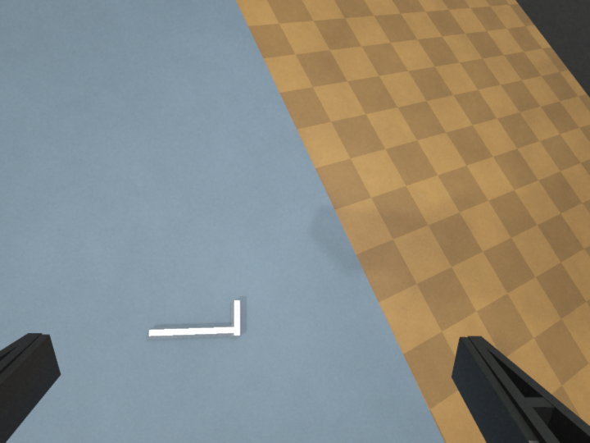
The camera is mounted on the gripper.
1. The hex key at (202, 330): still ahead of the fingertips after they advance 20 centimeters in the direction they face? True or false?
false
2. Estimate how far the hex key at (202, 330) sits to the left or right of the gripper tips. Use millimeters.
left 42
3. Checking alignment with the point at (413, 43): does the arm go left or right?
right
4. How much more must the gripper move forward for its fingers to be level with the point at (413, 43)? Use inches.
13.0
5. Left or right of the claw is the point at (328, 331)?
right
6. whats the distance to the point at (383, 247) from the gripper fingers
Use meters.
0.187
